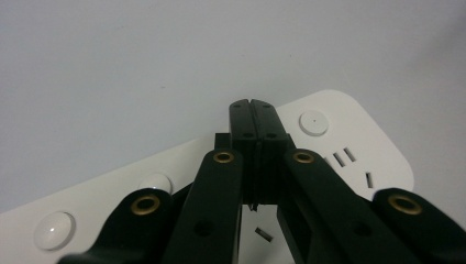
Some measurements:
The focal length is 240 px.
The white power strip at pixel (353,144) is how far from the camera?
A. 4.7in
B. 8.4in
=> A
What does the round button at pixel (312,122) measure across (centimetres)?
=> 1.5cm
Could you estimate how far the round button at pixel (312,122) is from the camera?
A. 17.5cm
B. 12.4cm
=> B
